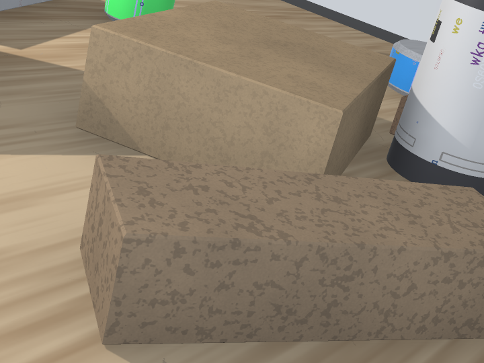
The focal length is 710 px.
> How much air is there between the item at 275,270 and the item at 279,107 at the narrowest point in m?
0.033
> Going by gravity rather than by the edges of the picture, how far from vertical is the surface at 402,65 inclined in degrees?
0
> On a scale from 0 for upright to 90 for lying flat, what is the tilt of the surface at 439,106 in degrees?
0
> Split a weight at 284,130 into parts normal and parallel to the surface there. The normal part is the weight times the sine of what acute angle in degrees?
0
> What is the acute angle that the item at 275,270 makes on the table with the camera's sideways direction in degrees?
19
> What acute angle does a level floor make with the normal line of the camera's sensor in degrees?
23
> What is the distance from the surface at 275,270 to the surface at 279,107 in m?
0.109
